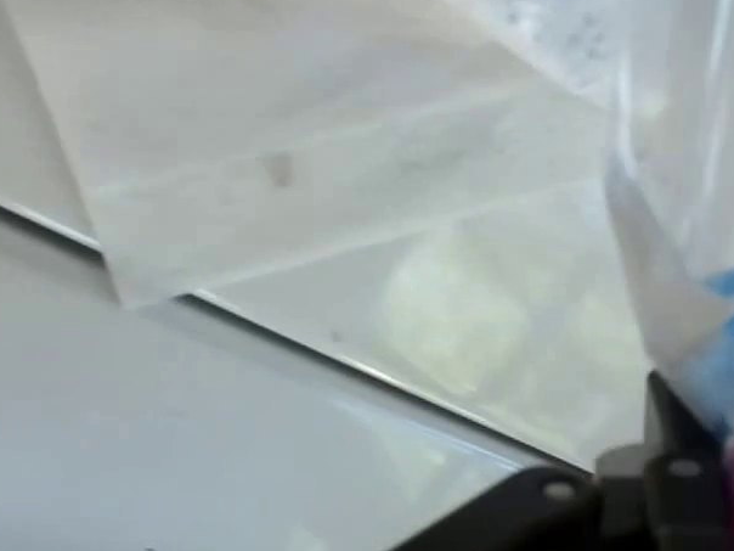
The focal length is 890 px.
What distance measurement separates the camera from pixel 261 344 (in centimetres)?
25.0

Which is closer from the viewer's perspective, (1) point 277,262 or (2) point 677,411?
(2) point 677,411

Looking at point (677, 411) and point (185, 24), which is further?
point (185, 24)

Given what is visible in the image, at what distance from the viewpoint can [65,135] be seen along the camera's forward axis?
0.215 meters

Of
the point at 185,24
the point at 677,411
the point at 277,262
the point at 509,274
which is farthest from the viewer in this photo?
the point at 509,274

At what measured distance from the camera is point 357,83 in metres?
0.229

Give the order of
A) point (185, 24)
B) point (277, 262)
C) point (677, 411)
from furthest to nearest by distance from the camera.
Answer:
point (277, 262) > point (185, 24) > point (677, 411)

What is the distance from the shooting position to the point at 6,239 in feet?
0.724

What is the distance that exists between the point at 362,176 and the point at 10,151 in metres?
0.079

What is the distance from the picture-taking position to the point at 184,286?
23.7 centimetres

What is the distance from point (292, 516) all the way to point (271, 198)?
0.098 meters

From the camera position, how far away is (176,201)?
0.228m

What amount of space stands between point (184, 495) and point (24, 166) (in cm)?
9.7

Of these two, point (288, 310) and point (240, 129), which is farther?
point (288, 310)

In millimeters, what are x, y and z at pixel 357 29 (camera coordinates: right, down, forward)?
(-1, -59, 225)

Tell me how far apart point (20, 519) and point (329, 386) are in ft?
0.275

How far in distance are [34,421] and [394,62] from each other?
125 mm

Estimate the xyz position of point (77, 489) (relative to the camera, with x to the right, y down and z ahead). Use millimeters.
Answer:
(-73, 56, 245)

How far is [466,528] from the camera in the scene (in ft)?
0.357

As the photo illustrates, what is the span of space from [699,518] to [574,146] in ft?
0.552

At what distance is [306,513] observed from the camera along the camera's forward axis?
0.272m

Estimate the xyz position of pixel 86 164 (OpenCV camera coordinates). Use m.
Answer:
(-0.061, -0.024, 0.219)

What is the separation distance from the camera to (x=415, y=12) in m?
0.227
